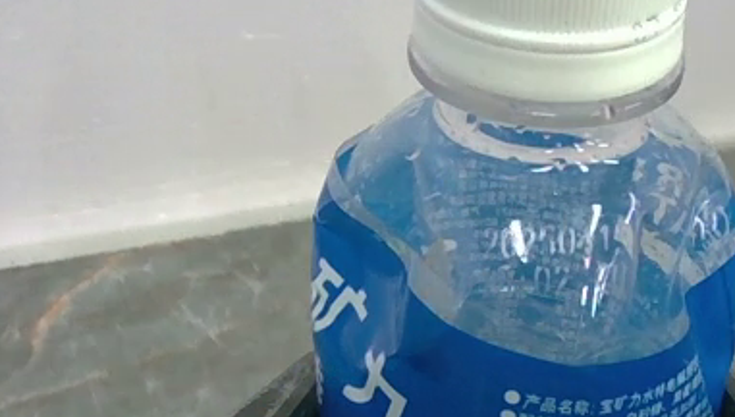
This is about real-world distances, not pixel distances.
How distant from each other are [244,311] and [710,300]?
36.8 cm

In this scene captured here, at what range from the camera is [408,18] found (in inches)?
18.70

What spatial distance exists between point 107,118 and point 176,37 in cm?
5.9

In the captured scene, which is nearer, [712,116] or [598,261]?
[598,261]

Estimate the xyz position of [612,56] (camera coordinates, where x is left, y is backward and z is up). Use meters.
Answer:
(-0.026, -0.085, 0.016)

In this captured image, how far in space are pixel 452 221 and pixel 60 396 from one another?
358 mm

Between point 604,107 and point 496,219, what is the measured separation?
18 mm

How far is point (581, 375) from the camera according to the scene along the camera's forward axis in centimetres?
9.2

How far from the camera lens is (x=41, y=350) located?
0.433 m

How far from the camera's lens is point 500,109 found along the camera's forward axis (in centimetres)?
9.1

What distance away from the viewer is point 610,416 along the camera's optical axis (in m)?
0.095

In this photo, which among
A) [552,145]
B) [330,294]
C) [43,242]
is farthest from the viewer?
[43,242]

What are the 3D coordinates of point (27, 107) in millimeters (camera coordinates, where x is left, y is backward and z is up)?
(163, -456, 49)

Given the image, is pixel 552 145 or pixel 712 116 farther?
pixel 712 116

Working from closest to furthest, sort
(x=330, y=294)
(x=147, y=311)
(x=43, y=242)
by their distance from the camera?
(x=330, y=294), (x=147, y=311), (x=43, y=242)

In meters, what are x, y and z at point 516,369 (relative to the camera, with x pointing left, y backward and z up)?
(-0.017, -0.093, -0.018)

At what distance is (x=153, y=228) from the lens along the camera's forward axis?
1.633 feet

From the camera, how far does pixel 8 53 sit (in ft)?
1.431

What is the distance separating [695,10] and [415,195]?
48.5cm

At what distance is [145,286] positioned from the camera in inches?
18.25

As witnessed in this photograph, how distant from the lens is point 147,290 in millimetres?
462

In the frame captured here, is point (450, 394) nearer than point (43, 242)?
Yes
